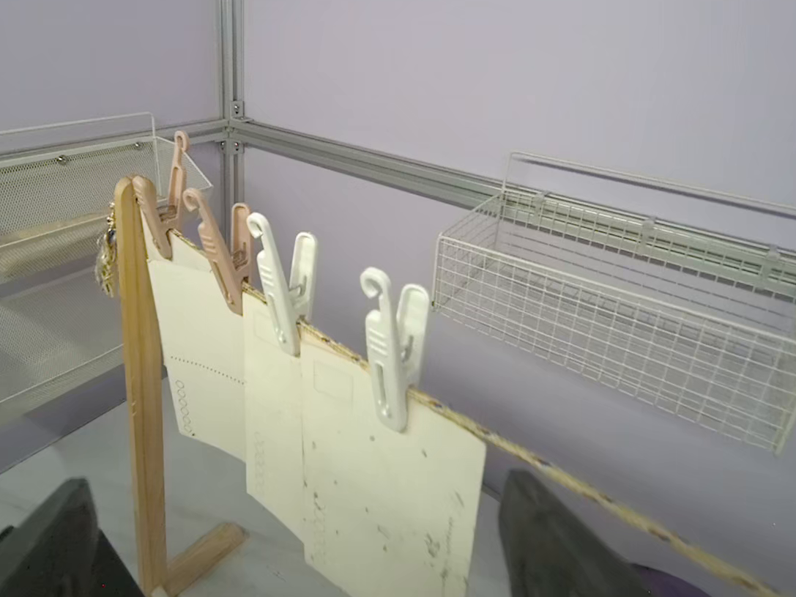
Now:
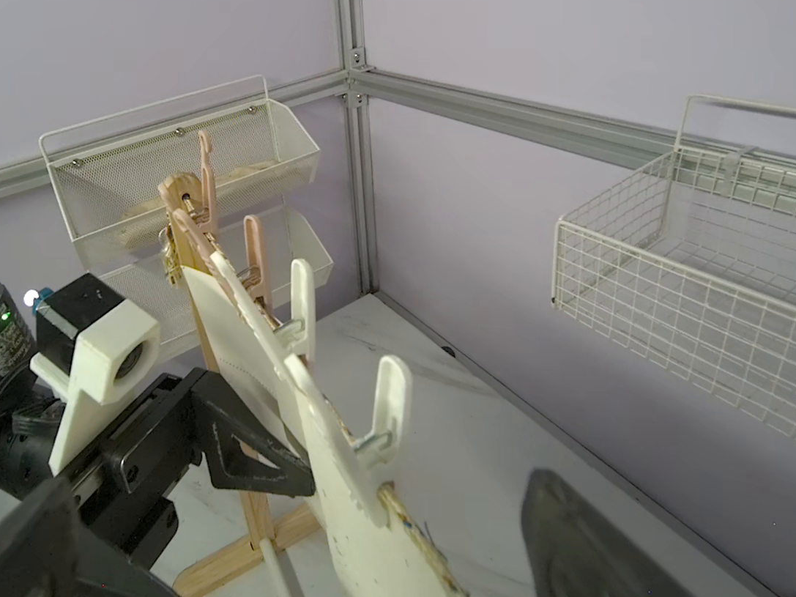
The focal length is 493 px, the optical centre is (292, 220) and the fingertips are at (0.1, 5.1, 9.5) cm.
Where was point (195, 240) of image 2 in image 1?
[154, 239]
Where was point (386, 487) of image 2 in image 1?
[411, 388]
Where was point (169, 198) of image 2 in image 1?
[120, 200]
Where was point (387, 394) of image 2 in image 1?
[403, 310]
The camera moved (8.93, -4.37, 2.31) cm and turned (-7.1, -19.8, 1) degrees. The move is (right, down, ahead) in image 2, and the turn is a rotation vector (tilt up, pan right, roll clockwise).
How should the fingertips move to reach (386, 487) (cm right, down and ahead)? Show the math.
Match in image 1: (411, 388)
Lens distortion: small
Without the rotation = (411, 388) rotated by (7.1, 19.8, -1) degrees = (611, 339)
Shift in x = 611 − 386 = 225 px
Pixels from centre = 611 − 292 = 319 px
Depth = (focal length × move right − pixels from centre × move ahead) / shift = (493 × 8.93 − 319 × 2.31) / 225 = (4402.49 − 736.89) / 225 = 3665.6 / 225 = 16.3 cm
Right of the camera ≈ 3.1 cm
Down from the camera ≈ 8.3 cm
From the fingertips = (right, down, depth) − fingertips = (3.1, 8.3, 16.3) − (0.1, 5.1, 9.5) = (3.0, 3.2, 6.8) cm
Between the fingers? no
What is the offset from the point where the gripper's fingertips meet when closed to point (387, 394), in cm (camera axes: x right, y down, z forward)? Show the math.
Match in image 1: (403, 310)
Lens distortion: small
Without the rotation = (403, 310) rotated by (7.1, 19.8, -1) degrees = (604, 253)
Shift in x = 604 − 387 = 217 px
Pixels from centre = 604 − 292 = 312 px
Depth = (focal length × move right − pixels from centre × move ahead) / shift = (493 × 8.93 − 312 × 2.31) / 217 = (4402.49 − 720.72) / 217 = 3681.77 / 217 = 17.0 cm
Right of the camera ≈ 3.3 cm
Down from the camera ≈ 5.6 cm
From the fingertips = (right, down, depth) − fingertips = (3.3, 5.6, 17.0) − (0.1, 5.1, 9.5) = (3.2, 0.5, 7.5) cm
Between the fingers? no
